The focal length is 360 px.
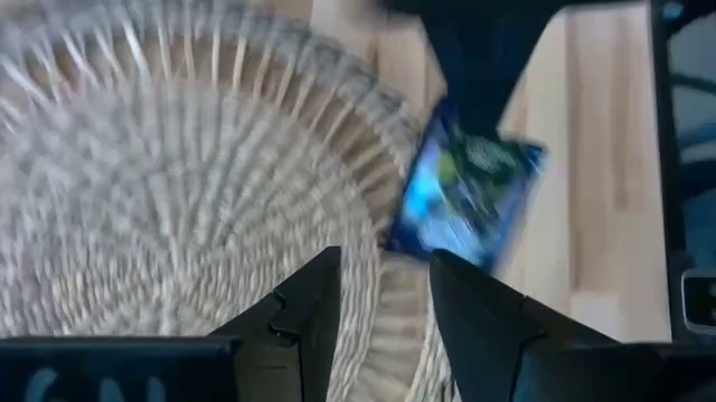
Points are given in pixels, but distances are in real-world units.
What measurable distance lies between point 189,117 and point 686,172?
402mm

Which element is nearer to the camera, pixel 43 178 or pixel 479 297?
pixel 479 297

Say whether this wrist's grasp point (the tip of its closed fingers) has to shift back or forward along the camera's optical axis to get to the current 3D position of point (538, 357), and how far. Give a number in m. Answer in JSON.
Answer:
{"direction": "back", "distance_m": 0.054}

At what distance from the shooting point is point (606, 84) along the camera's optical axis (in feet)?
1.043

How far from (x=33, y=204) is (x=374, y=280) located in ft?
0.660

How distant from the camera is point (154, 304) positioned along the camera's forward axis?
8.03 inches

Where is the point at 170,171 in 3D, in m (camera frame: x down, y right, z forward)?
(-0.020, -0.116, 0.220)

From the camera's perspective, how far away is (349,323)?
22.6cm

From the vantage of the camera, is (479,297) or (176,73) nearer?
(479,297)

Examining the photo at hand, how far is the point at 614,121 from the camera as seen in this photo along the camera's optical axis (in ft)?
1.021

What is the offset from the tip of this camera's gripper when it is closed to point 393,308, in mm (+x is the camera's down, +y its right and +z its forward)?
(49, 11, 125)

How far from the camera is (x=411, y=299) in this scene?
238 mm

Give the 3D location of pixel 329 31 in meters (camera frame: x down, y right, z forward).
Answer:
(-0.129, -0.023, 0.269)

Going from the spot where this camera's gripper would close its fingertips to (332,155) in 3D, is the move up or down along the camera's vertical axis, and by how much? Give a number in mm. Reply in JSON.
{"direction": "up", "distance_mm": 52}

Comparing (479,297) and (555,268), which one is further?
(555,268)

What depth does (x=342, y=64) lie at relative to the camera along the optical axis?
26.0 centimetres

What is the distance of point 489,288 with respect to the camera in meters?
0.079

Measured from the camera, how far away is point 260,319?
6.2 centimetres

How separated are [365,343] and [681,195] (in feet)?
0.981

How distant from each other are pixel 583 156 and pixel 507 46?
222 mm

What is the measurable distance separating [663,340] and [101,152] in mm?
430

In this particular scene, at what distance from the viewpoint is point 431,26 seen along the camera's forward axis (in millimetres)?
120

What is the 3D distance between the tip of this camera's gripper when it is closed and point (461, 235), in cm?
5.6

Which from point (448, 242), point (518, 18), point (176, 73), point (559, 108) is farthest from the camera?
point (559, 108)

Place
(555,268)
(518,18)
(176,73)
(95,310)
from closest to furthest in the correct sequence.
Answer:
(518,18) → (95,310) → (176,73) → (555,268)

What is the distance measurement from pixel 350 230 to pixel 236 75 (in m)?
0.129

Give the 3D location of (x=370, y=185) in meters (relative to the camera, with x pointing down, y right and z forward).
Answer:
(-0.012, 0.007, 0.247)
